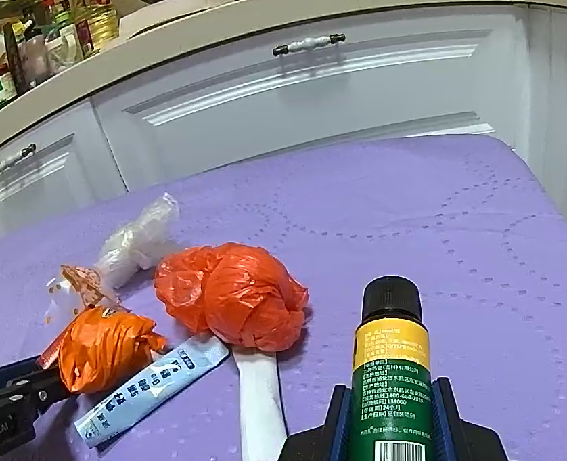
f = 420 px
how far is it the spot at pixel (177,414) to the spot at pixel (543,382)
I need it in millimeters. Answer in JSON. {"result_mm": 163}
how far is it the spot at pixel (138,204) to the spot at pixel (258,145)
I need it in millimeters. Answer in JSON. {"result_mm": 364}
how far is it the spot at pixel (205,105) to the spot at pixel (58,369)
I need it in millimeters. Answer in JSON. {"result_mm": 589}
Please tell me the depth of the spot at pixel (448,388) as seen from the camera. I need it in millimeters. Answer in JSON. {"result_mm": 100}
